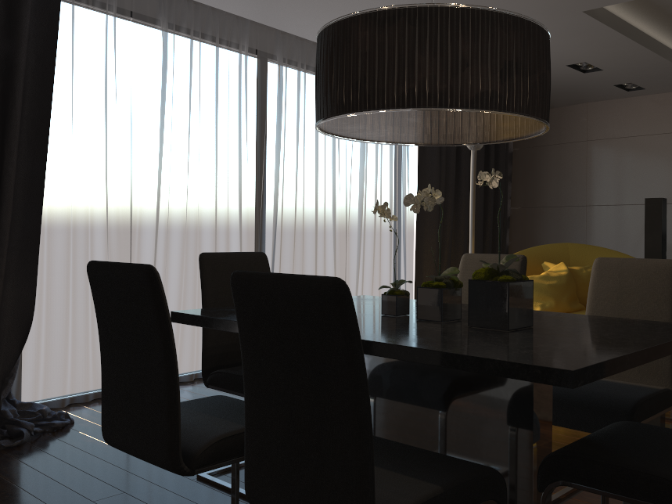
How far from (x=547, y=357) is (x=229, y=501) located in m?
1.64

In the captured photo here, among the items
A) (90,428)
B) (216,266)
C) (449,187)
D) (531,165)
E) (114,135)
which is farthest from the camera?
(531,165)

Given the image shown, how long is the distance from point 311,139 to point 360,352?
466cm

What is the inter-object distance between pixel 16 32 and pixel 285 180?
2.37 metres

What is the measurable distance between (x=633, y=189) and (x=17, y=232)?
220 inches

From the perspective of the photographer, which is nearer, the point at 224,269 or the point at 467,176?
the point at 224,269

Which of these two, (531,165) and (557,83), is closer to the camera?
(557,83)

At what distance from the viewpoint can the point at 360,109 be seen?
2051 millimetres

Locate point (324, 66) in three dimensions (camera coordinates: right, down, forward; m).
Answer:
(-0.04, -0.59, 2.19)

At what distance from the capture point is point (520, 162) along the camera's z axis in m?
7.88

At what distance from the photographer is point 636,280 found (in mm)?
2739

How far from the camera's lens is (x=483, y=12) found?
1961 mm

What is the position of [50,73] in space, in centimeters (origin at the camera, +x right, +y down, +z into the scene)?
(-158, -100, 394)

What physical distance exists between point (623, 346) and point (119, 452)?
252 cm

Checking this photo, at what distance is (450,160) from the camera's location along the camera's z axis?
22.8 feet

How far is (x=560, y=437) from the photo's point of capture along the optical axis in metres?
3.56

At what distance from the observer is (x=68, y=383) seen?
429cm

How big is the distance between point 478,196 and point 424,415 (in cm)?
531

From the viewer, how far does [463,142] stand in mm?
2673

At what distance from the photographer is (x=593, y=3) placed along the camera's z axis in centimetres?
410

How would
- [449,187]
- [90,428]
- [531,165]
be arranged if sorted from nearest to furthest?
[90,428] → [449,187] → [531,165]

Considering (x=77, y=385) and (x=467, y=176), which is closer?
(x=77, y=385)

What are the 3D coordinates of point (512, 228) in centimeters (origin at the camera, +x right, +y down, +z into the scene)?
(209, -27, 799)
